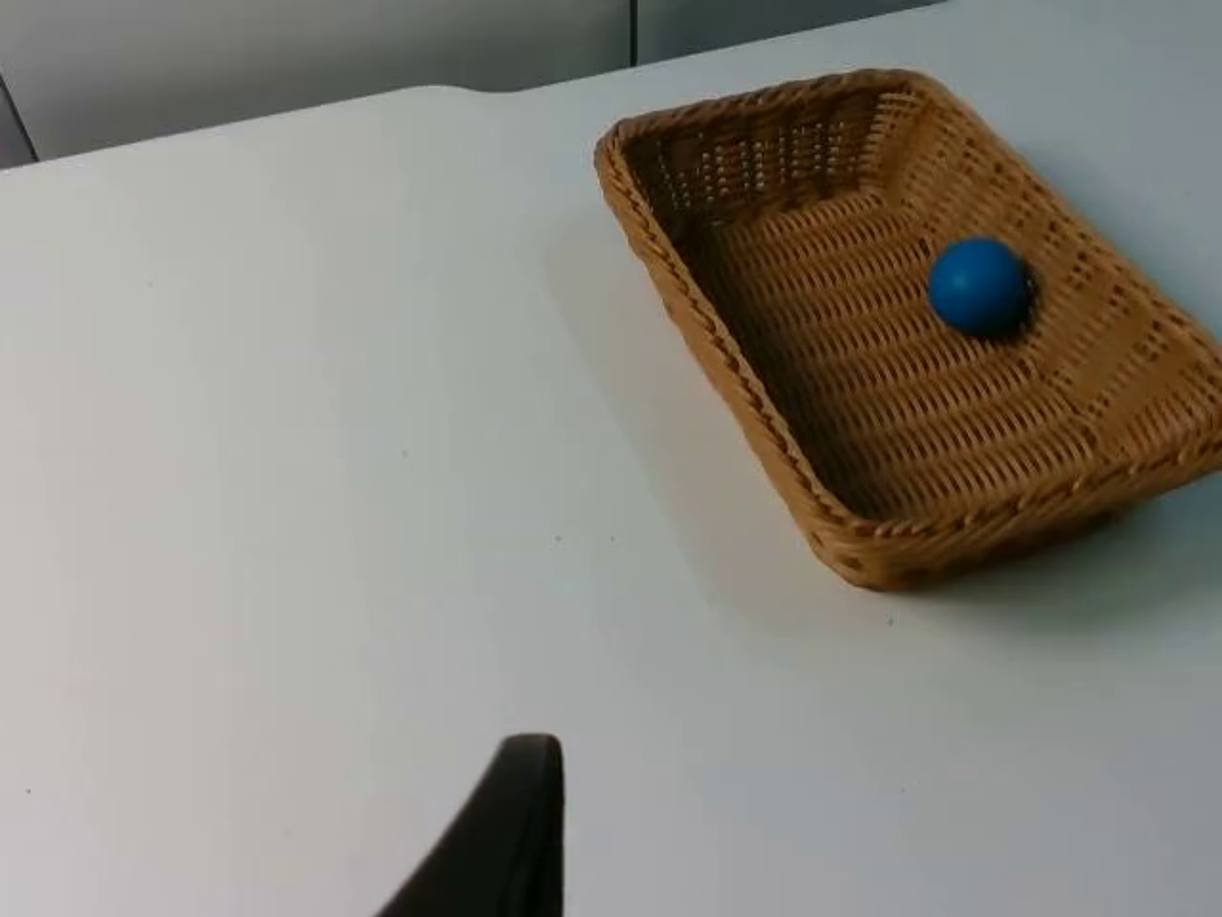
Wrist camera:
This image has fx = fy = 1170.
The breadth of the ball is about 2.0 in.
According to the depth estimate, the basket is 19.8 in from the camera.
